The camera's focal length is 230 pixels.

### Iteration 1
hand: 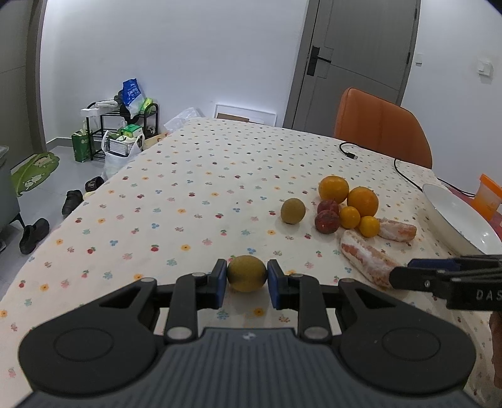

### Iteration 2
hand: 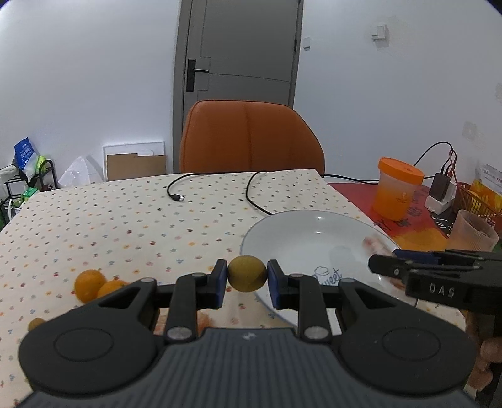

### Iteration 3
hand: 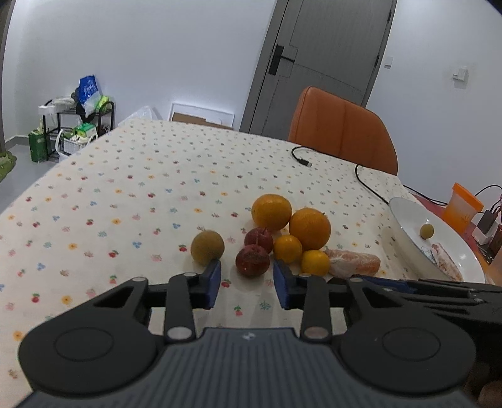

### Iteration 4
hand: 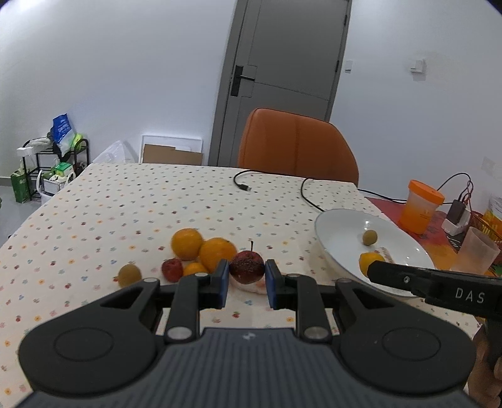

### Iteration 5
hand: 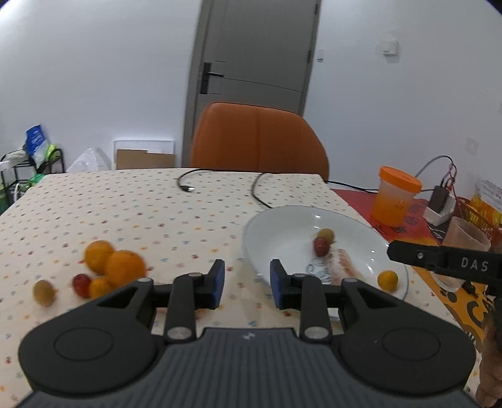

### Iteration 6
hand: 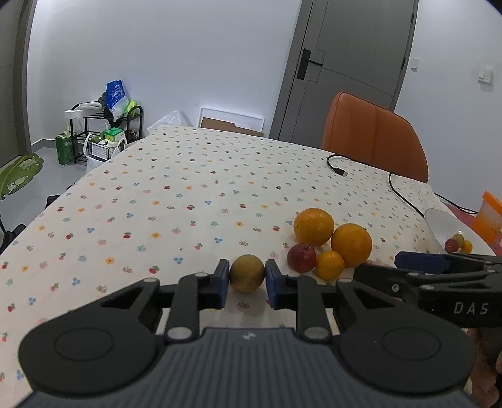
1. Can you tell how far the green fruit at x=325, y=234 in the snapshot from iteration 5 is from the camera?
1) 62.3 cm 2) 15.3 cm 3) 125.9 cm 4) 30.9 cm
4
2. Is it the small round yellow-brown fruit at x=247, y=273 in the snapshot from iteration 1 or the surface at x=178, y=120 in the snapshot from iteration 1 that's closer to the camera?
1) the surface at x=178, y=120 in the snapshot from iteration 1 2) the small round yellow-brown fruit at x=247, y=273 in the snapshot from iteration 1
2
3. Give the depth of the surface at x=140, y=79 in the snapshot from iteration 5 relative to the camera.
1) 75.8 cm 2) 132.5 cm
2
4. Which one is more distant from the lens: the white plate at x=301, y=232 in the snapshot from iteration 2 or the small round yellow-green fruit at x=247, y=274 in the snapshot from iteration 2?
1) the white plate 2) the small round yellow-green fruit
1
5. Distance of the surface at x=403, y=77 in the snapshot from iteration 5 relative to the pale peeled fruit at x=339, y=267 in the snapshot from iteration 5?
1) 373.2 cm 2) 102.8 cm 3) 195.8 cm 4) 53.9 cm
2
